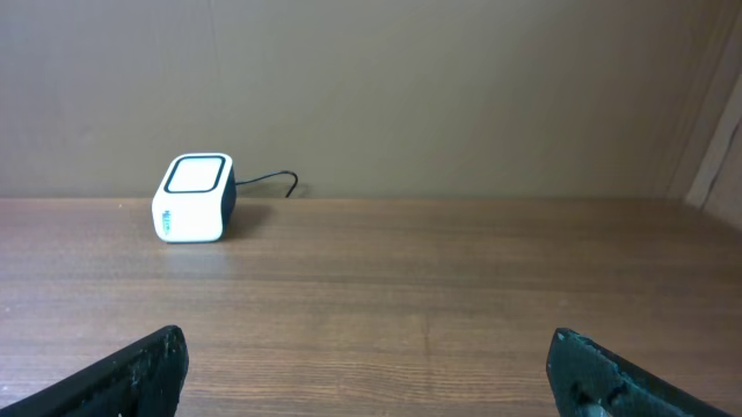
**Question:** Find the true width of the scanner at (195, 198). Use m. Round it.
**Answer:** 0.10 m

**Question:** i need the depth for the scanner at (195, 198)
Use m. Round it.
**Answer:** 0.48 m

